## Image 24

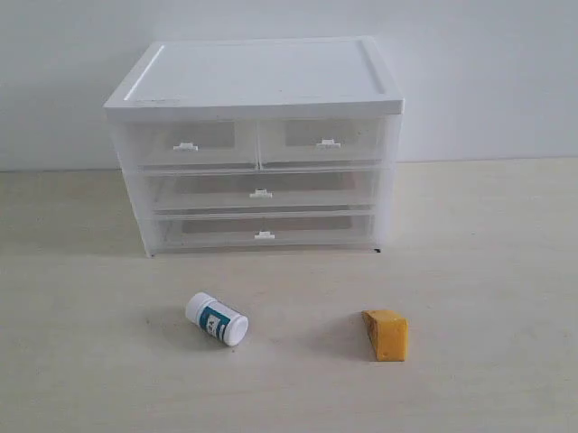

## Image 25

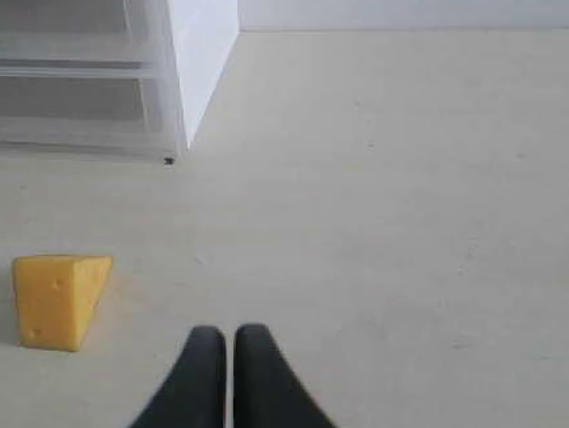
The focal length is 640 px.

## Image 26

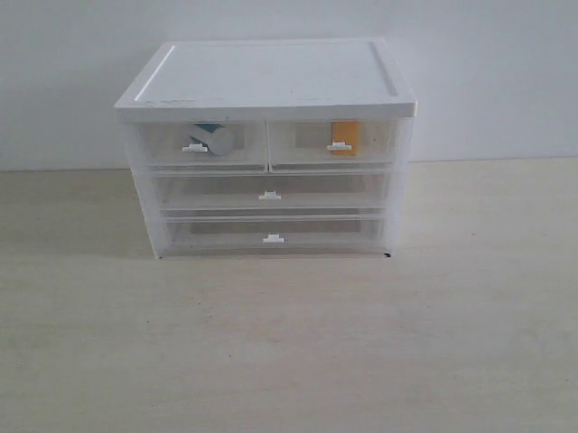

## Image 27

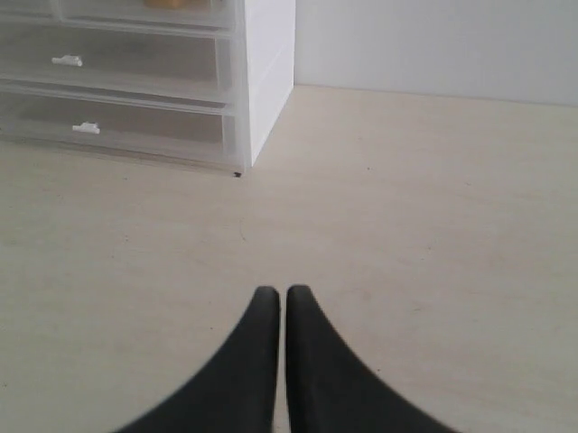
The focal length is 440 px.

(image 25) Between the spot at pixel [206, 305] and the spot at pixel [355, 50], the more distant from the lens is the spot at pixel [355, 50].
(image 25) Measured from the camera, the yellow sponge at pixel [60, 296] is 331 mm away.
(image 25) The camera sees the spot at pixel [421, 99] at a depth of 532 mm.
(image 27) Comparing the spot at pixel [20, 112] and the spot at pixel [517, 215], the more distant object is the spot at pixel [20, 112].
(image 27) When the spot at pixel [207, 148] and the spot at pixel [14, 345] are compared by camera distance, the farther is the spot at pixel [207, 148].
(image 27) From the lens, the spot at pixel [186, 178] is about 465 mm away.
